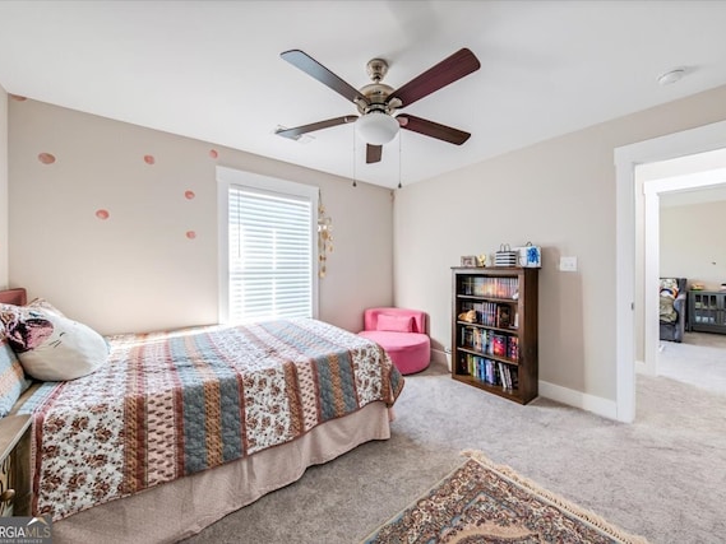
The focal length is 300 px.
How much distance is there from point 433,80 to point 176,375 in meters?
1.98

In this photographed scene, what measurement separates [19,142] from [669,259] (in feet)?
29.8

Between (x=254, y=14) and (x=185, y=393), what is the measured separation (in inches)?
70.6

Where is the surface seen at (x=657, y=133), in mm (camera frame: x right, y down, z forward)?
(2130, -1002, 2061)

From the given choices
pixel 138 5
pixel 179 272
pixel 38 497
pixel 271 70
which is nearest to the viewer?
pixel 38 497

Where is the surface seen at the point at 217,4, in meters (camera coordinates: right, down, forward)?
(-0.64, -1.18, 1.37)

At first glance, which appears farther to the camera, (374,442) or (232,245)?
(232,245)

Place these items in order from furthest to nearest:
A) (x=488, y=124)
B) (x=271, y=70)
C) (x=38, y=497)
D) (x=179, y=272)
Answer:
1. (x=179, y=272)
2. (x=488, y=124)
3. (x=271, y=70)
4. (x=38, y=497)

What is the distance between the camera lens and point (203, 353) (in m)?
2.00

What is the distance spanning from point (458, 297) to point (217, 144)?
9.38 feet

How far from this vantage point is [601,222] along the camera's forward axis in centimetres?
235

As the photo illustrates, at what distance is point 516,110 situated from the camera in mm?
2174

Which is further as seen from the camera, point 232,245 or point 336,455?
point 232,245

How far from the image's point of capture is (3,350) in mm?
1433

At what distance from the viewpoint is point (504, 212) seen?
3013mm

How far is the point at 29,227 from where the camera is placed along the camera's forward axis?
7.48 ft

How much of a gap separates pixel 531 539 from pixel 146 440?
68.8 inches

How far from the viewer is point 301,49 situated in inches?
64.3

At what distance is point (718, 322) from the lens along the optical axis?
15.7 feet

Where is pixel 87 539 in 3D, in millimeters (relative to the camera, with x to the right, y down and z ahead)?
(-1093, 1069, 1267)

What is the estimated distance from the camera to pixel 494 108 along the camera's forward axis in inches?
85.1

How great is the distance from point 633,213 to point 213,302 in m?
3.65

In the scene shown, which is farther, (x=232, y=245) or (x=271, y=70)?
(x=232, y=245)
